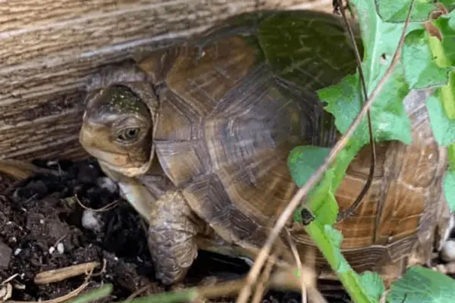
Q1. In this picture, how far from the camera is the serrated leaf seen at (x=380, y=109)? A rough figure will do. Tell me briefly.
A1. Looking through the camera, the serrated leaf seen at (x=380, y=109) is about 32 cm away.

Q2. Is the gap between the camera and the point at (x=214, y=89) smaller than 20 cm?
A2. no

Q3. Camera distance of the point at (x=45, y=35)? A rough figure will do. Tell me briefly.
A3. The camera sees the point at (x=45, y=35) at a depth of 38 cm.

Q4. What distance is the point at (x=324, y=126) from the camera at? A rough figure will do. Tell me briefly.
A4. The camera is separated from the point at (x=324, y=126) by 36 cm.

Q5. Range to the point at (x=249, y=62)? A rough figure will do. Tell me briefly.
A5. From the viewpoint of this photo, the point at (x=249, y=62) is 38 cm away.

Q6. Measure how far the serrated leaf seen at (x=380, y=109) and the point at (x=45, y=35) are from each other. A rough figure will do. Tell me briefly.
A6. From the serrated leaf seen at (x=380, y=109) to the point at (x=45, y=35) it is 14 cm.

